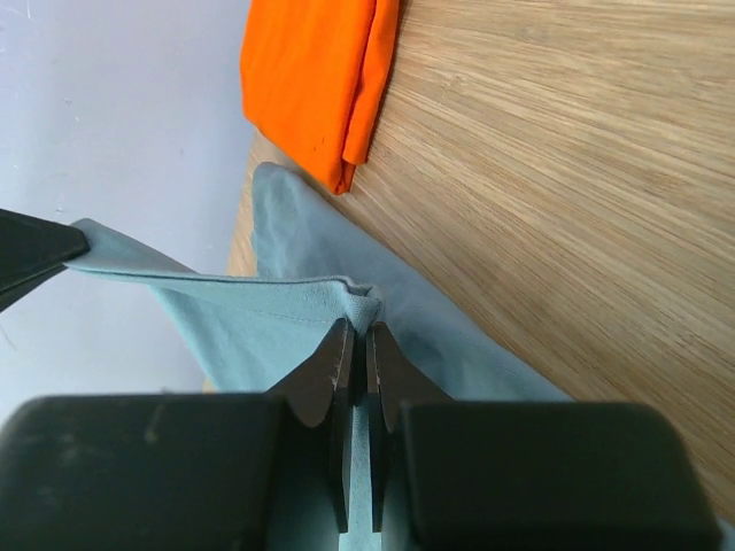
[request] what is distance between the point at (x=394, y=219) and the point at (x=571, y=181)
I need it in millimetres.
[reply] Approximately 92mm.
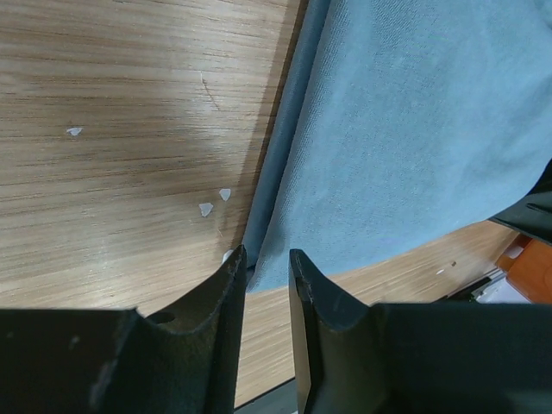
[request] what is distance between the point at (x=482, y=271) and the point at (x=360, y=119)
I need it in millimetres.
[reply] Approximately 568mm.
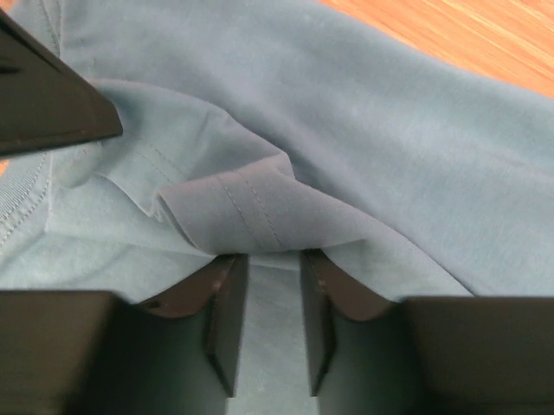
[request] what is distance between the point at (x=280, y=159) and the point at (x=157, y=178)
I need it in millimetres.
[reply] Approximately 57mm.
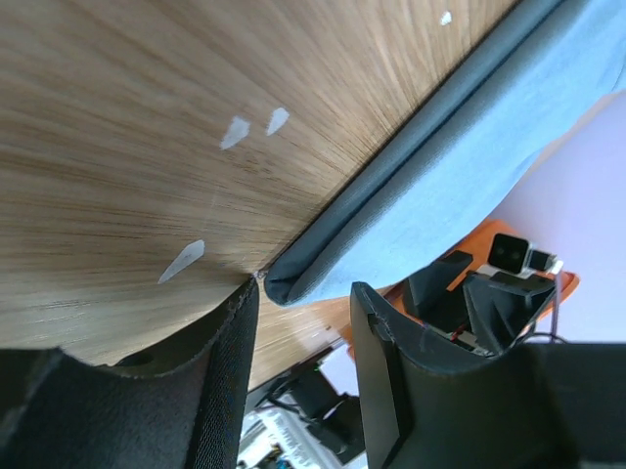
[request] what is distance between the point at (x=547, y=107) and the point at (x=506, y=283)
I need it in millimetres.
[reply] Approximately 247mm.
